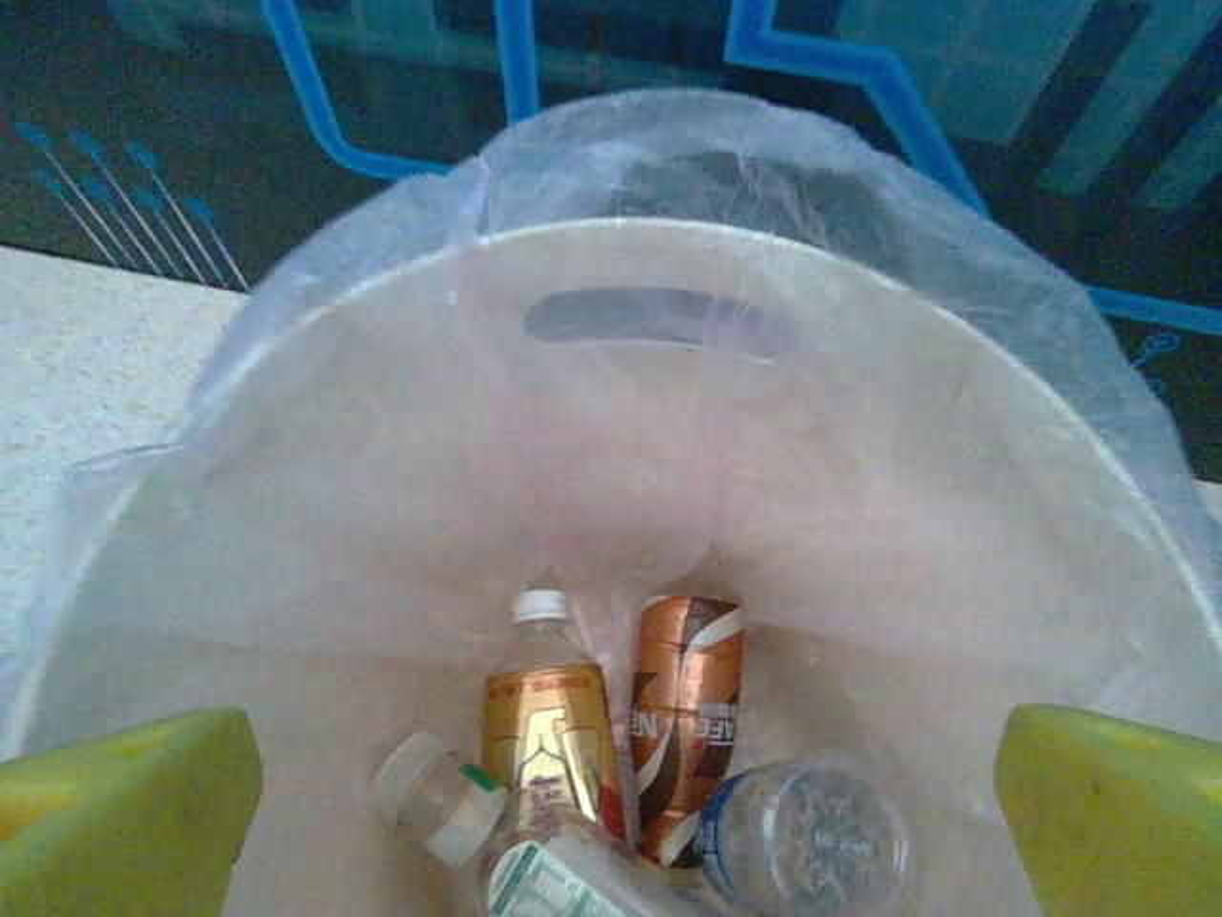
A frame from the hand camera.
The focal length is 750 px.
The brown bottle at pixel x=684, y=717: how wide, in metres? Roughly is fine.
0.05
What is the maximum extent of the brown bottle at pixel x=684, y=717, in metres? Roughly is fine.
0.13
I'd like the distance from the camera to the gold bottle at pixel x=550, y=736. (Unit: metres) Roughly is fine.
0.37
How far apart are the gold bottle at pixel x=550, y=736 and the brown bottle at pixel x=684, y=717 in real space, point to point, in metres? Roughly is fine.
0.07
